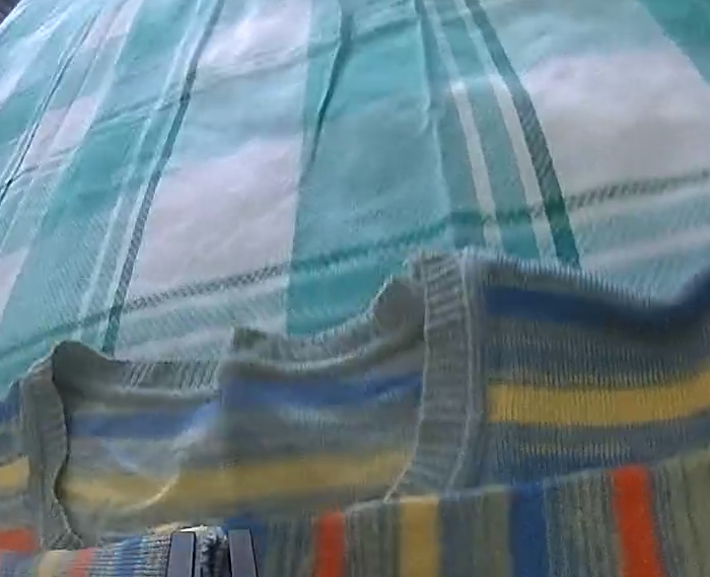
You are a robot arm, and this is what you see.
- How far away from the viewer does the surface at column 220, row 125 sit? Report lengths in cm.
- Roughly 29.5cm.
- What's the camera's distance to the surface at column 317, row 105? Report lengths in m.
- I'd say 0.271m.
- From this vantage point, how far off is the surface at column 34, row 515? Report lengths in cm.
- It's about 18.2cm away.
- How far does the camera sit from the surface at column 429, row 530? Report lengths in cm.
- Roughly 13.4cm from the viewpoint.
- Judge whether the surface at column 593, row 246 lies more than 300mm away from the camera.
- no
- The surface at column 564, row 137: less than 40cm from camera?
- yes
